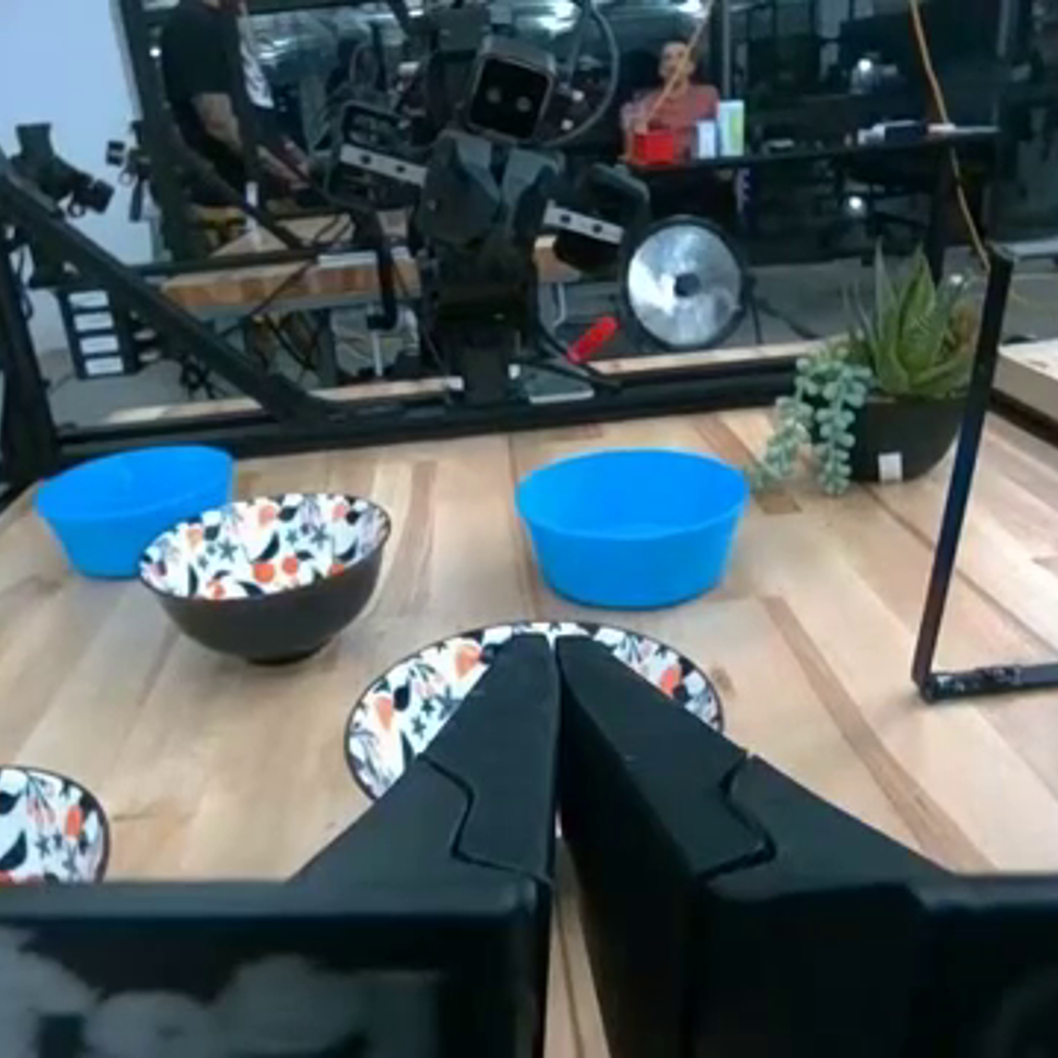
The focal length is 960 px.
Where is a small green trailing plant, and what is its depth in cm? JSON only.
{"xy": [900, 357], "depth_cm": 54.3}
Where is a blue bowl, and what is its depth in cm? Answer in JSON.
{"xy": [633, 512], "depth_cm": 53.2}
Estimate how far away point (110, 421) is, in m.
0.839
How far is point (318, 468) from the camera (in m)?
0.713
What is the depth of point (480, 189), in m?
0.521
